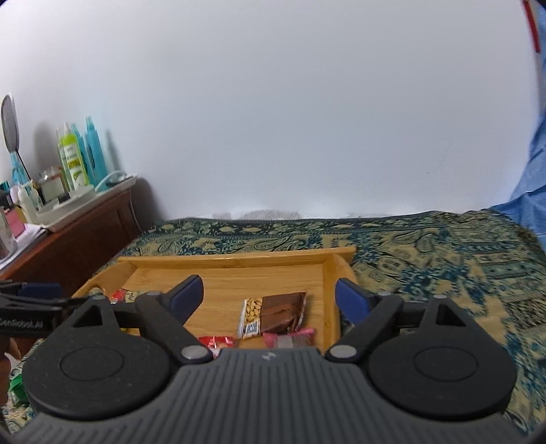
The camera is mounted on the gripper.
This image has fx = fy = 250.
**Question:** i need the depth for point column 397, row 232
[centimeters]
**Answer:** About 38.4cm.

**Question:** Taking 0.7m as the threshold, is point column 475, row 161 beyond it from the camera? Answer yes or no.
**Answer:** No.

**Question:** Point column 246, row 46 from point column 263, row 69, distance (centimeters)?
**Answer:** About 6.2cm, straight-line.

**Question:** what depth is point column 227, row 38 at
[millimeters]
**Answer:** Maybe 427mm.

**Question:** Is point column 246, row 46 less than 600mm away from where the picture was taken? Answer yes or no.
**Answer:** Yes.

